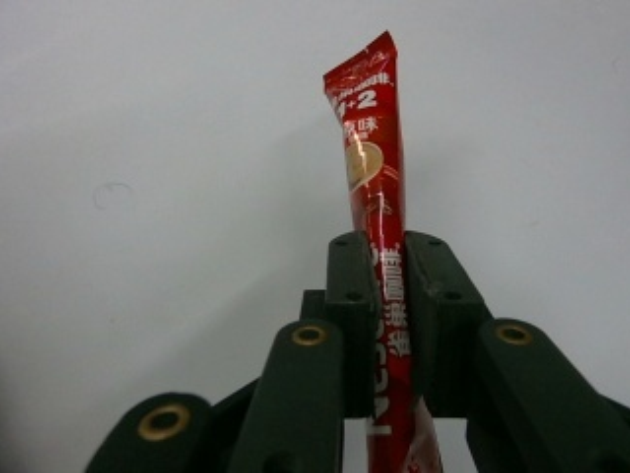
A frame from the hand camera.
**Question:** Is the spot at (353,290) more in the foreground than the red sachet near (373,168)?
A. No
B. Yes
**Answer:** B. Yes

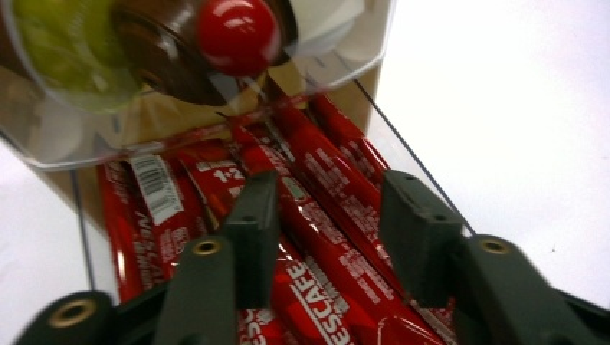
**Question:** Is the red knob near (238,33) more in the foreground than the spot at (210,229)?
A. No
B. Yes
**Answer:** B. Yes

